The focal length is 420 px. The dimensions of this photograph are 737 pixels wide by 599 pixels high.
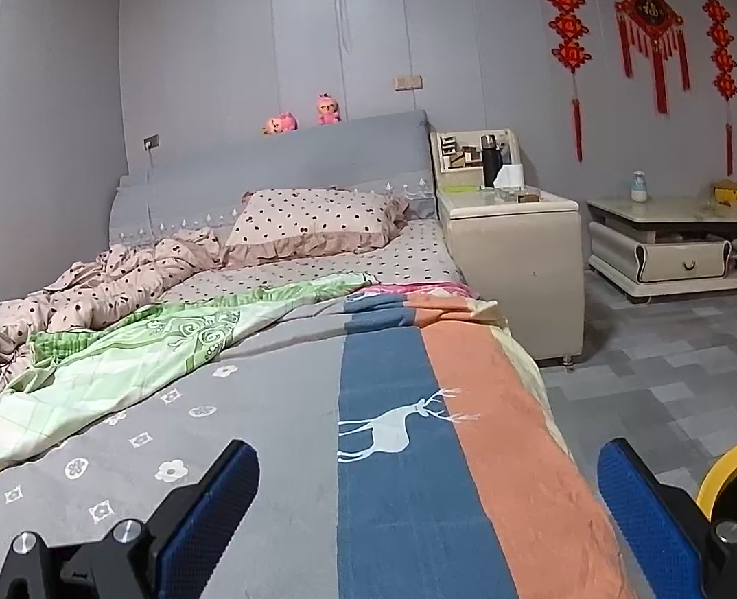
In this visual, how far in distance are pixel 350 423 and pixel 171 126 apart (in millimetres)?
2676

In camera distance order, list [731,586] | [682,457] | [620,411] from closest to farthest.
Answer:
[731,586] < [682,457] < [620,411]

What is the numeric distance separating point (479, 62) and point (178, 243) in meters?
1.890

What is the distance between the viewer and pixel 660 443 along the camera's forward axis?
36.75 inches

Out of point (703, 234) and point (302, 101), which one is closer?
point (703, 234)

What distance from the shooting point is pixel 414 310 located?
2.465 ft

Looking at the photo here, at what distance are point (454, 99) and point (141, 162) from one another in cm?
210.9

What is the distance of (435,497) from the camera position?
34.7 cm

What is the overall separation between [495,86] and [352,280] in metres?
1.676

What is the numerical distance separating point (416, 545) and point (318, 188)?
1976 mm

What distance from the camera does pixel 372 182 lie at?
2065 millimetres

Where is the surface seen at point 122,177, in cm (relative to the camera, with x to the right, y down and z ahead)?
(-171.7, -84.3, 246.3)

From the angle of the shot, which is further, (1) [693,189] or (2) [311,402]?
(1) [693,189]

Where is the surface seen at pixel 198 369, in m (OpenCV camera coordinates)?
(-0.328, 0.128, 0.755)

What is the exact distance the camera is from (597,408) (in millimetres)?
1161

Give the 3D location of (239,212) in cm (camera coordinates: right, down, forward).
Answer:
(-69.2, -46.0, 213.5)

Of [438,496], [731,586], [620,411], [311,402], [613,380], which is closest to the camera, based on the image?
[731,586]

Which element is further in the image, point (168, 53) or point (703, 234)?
point (168, 53)

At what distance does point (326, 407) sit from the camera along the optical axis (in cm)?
54.5

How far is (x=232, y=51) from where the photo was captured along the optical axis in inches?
87.99

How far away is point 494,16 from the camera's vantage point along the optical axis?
2005 millimetres

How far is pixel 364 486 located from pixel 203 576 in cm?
33.1

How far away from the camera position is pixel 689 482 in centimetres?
76.8
